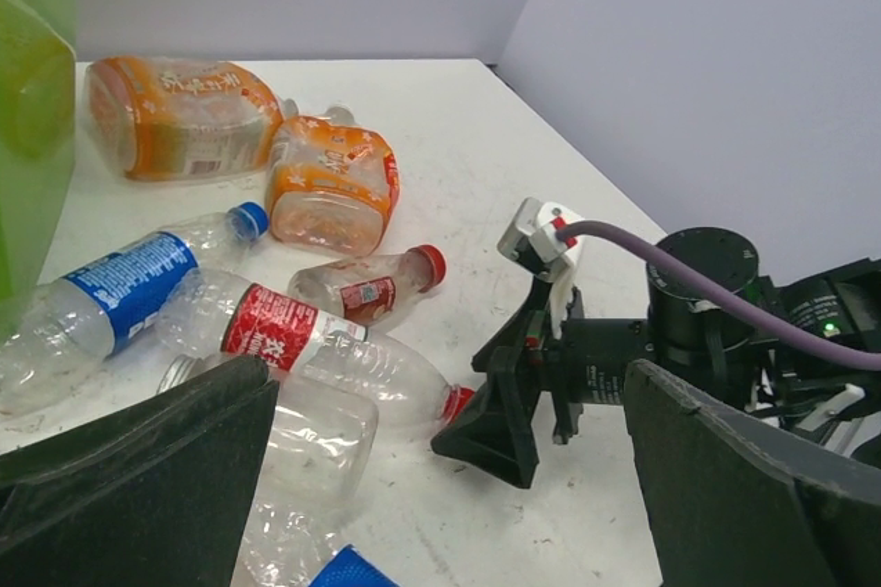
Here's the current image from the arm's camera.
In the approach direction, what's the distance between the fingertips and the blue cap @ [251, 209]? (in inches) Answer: 11.3 inches more.
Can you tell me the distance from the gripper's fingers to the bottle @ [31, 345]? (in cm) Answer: My estimate: 31.4 centimetres.
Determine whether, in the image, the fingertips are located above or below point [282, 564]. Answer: In the image, the fingertips are above point [282, 564].
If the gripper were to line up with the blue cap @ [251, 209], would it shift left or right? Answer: My answer: left.
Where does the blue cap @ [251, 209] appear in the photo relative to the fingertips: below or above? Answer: In the photo, the blue cap @ [251, 209] is above the fingertips.
